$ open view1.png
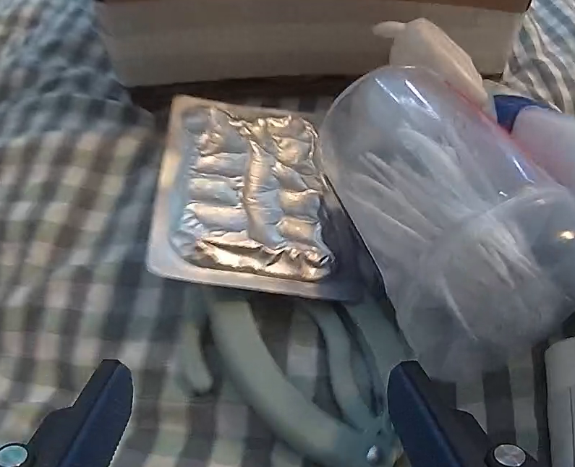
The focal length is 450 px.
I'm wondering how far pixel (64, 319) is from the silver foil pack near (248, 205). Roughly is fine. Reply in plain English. Around 79 millimeters.
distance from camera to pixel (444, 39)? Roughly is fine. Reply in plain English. That's 168 millimeters.
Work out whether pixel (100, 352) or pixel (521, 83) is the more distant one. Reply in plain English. Pixel (521, 83), I'd say.
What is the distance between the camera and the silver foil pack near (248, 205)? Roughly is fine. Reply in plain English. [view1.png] Close to 144 millimeters.
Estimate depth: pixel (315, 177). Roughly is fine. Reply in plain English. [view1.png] Roughly 157 millimeters.
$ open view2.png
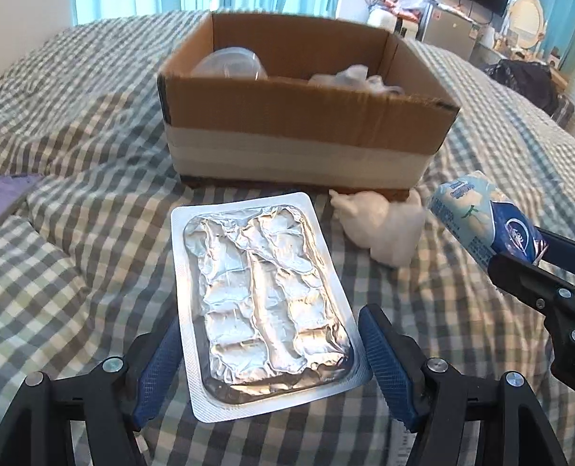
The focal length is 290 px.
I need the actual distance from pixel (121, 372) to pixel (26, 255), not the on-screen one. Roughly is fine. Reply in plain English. About 163 millimeters, straight-line.
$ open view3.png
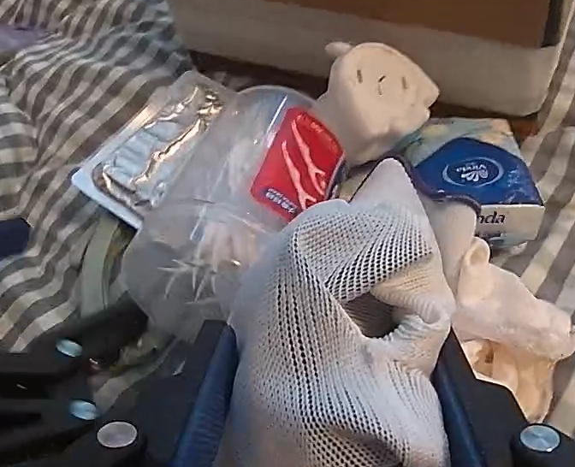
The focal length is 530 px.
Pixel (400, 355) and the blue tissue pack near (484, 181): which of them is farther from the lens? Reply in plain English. The more distant is the blue tissue pack near (484, 181).
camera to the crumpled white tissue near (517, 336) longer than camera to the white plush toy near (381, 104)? No.
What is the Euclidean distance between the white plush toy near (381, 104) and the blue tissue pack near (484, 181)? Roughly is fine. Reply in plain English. I'd say 51 millimeters.
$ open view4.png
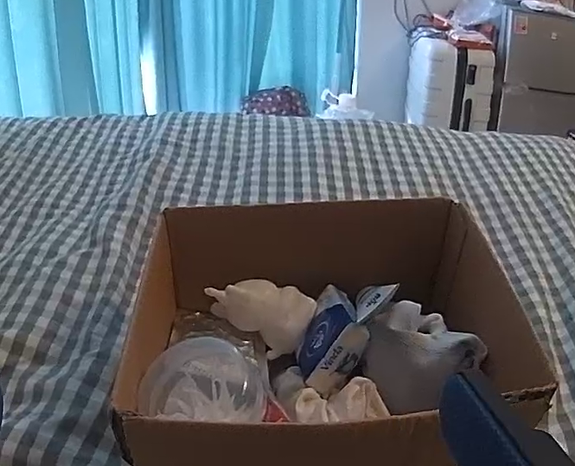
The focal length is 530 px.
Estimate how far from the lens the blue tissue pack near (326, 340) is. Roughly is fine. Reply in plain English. Roughly 338 millimeters from the viewpoint.
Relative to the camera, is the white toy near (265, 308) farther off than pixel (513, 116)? No.
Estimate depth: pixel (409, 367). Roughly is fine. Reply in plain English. About 311 millimeters.
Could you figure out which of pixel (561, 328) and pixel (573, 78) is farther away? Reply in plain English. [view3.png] pixel (573, 78)
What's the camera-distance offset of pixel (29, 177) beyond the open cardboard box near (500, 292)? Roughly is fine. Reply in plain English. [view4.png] Depth difference is 278 millimeters.
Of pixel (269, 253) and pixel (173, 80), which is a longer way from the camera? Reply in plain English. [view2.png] The farther one is pixel (173, 80).
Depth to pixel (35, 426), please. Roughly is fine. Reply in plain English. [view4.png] 293 millimeters or so.
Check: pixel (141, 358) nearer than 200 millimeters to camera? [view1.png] Yes.
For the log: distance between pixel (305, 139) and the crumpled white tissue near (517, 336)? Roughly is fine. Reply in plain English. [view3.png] Around 98 millimeters, point to point.
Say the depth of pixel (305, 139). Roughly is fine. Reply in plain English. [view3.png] I'd estimate 185 millimeters.
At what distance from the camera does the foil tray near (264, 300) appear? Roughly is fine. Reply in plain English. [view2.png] 107 millimeters from the camera.
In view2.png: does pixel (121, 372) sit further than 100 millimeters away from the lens No.
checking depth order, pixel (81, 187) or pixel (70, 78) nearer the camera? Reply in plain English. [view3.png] That's pixel (81, 187).
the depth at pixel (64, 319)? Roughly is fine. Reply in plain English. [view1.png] Estimated at 146 millimeters.
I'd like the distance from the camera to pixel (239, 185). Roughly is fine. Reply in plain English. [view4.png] Around 584 millimeters.
